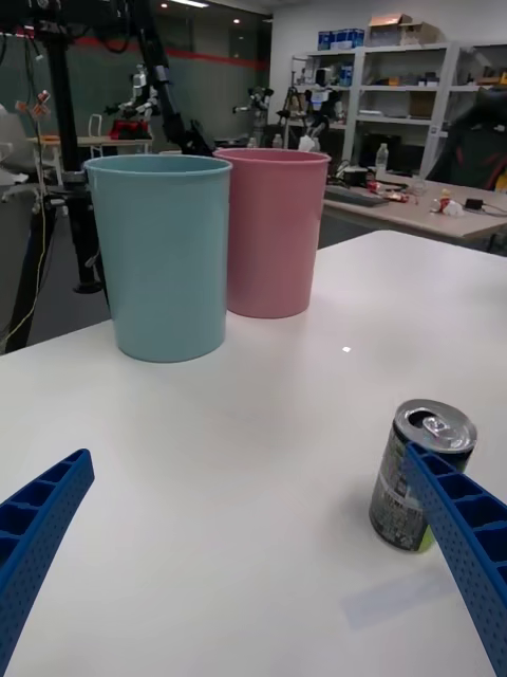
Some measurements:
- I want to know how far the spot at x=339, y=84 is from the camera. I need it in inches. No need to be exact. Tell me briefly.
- Looks like 276 inches.
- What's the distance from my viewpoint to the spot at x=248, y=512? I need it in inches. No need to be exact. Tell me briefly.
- 13 inches or so.
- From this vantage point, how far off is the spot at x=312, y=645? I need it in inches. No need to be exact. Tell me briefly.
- About 10 inches.
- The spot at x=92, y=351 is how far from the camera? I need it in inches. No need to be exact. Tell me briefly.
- 21 inches from the camera.
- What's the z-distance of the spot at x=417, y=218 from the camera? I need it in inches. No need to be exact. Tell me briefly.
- It's 65 inches away.
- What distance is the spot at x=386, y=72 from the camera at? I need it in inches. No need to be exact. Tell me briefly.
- Close to 261 inches.
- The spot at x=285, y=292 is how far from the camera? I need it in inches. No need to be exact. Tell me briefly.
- Around 24 inches.
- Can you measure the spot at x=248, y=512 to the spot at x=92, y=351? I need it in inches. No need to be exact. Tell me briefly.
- About 12 inches.
